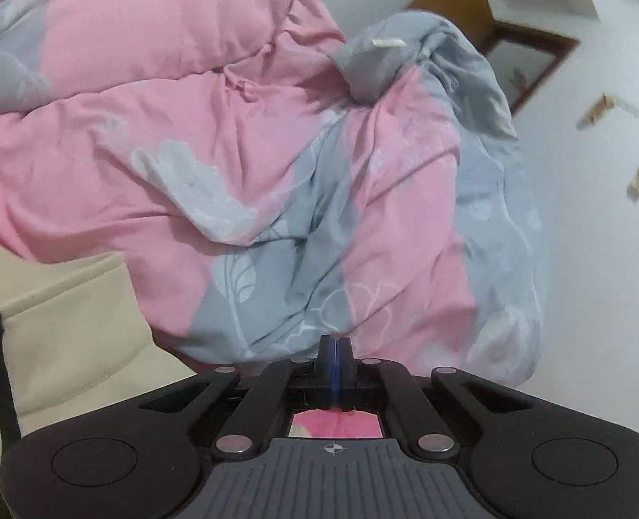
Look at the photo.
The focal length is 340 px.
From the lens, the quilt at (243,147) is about 279 mm away.
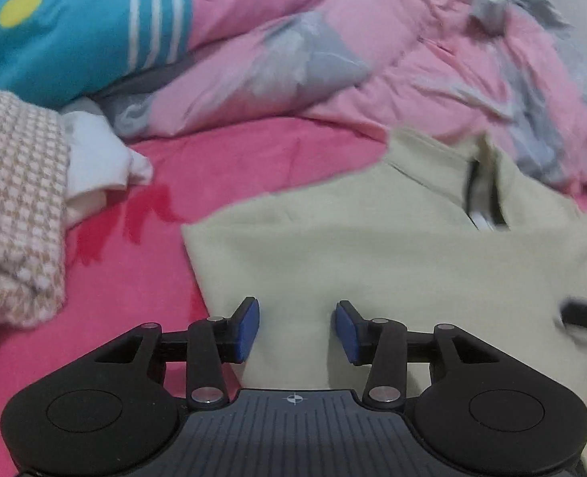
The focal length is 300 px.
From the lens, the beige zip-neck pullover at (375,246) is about 181 mm away.
